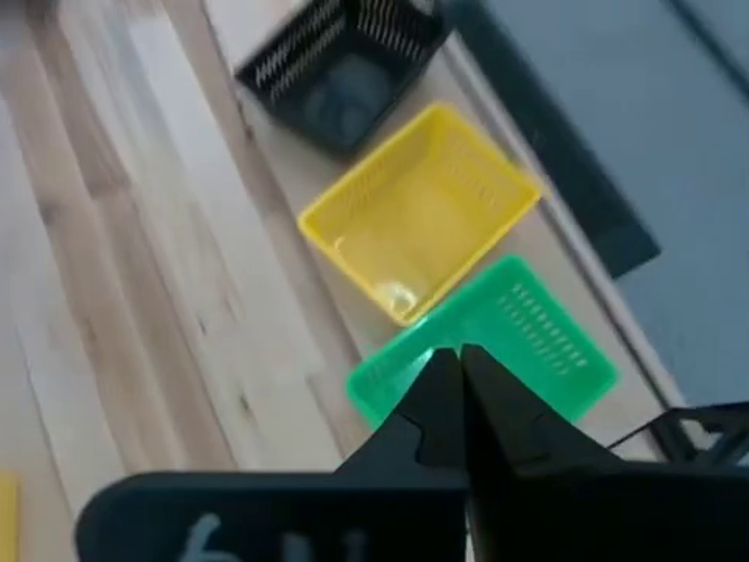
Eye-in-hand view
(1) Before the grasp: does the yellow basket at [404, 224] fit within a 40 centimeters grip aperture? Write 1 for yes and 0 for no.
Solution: 1
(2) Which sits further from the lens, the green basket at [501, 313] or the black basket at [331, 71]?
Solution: The black basket.
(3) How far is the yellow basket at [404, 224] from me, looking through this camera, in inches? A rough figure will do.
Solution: Around 17 inches.
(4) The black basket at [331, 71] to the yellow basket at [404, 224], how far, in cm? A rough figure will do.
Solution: Around 16 centimeters.
